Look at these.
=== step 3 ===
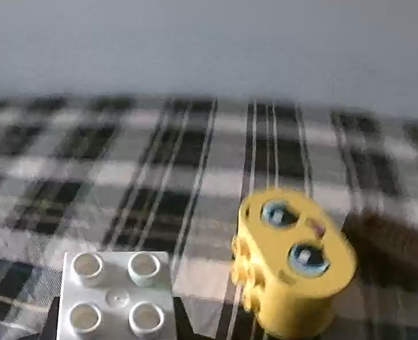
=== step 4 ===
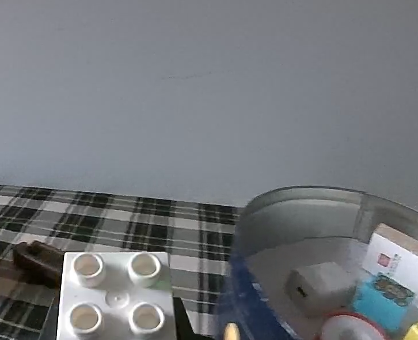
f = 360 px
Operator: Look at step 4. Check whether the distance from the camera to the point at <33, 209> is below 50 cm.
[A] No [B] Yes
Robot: B
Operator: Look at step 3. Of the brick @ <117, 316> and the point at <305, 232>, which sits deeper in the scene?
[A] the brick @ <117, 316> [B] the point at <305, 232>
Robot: B
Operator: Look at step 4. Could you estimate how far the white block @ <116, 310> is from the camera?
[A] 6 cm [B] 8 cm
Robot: B
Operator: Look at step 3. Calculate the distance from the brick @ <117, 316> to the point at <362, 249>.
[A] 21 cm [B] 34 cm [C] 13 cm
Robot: C
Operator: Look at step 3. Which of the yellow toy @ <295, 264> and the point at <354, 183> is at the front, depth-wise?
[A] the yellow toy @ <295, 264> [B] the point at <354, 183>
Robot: A
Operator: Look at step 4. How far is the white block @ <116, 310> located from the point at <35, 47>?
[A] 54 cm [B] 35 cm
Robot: B
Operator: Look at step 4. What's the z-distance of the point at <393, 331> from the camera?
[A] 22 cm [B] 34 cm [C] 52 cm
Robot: A
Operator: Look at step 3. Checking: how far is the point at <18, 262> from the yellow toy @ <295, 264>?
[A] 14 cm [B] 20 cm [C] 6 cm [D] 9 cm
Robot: A
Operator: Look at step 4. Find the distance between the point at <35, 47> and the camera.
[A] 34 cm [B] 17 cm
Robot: A
